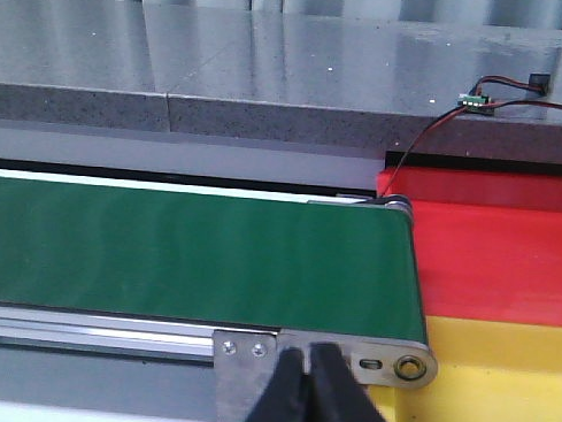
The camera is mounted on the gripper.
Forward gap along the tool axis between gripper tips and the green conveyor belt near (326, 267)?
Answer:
0.218 meters
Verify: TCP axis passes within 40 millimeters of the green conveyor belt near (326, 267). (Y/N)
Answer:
N
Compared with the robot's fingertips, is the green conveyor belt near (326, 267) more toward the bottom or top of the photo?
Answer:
top
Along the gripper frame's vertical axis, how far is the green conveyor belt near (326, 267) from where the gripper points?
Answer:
down: 0.068 meters
